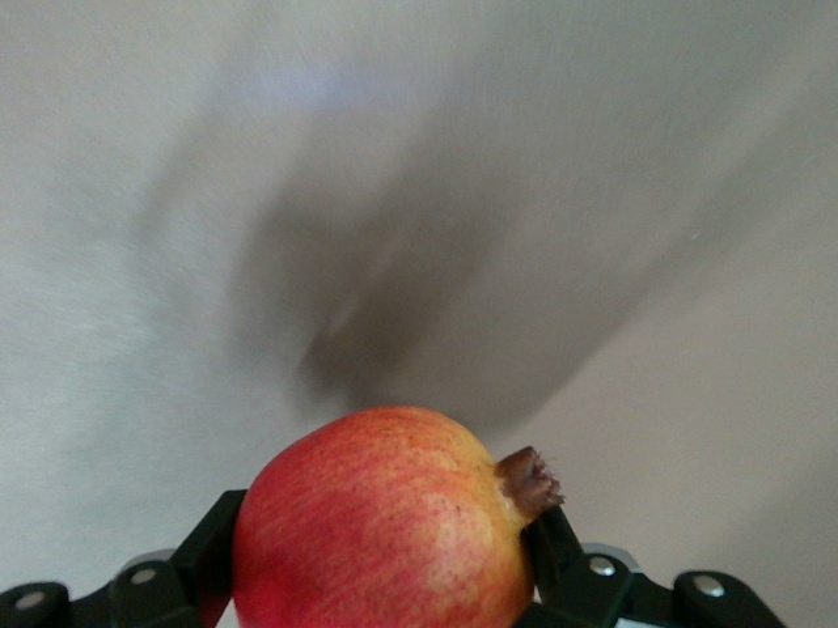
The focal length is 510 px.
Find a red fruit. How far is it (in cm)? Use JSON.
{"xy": [385, 520], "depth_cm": 11.3}
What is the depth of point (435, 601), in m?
0.107
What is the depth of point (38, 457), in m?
0.172
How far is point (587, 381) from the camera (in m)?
0.190
